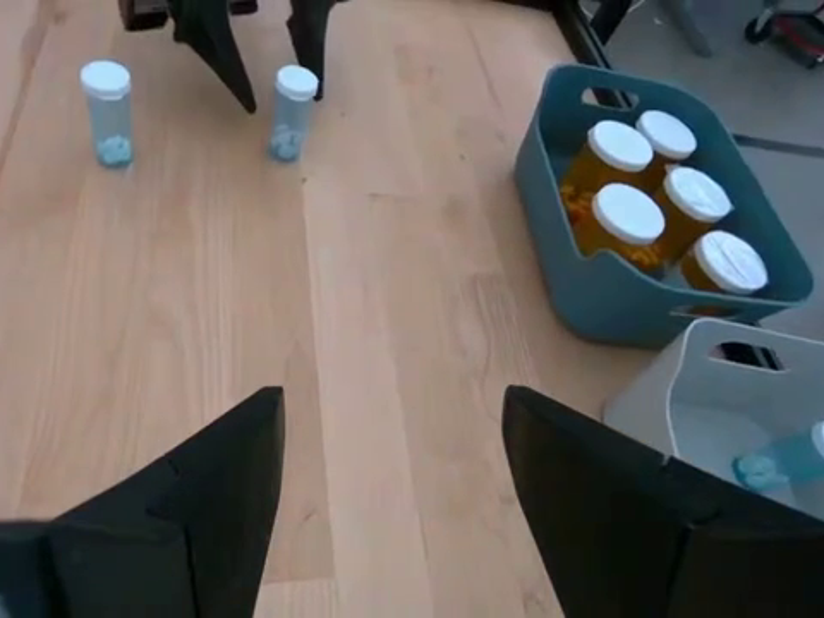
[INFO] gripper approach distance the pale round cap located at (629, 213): 9.7 in
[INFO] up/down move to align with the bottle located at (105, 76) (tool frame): Up: 2.8 in
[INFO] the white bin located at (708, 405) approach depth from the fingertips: 8.6 in
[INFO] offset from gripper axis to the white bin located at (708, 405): Right: 9.0 in and down: 5.0 in
